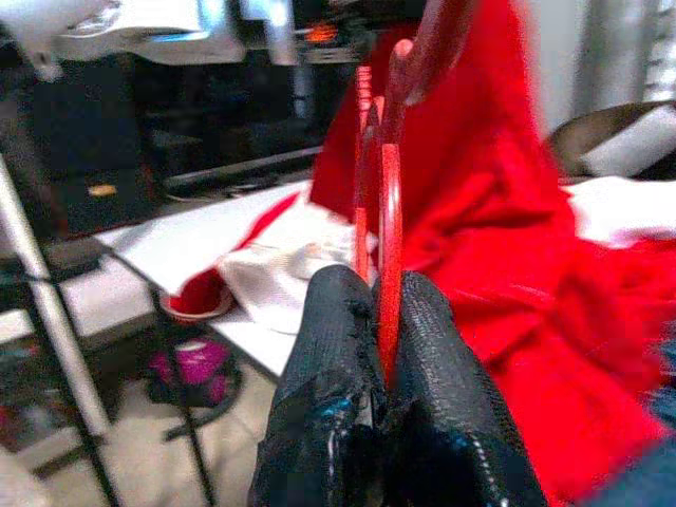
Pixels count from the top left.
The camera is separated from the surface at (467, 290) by 25.0 centimeters.
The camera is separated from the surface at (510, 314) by 24.3 centimeters.
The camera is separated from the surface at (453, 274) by 26.7 centimeters.
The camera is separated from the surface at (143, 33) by 23.5 centimeters.
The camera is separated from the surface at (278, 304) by 41.0 centimeters.
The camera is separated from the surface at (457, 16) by 5.4 centimeters.
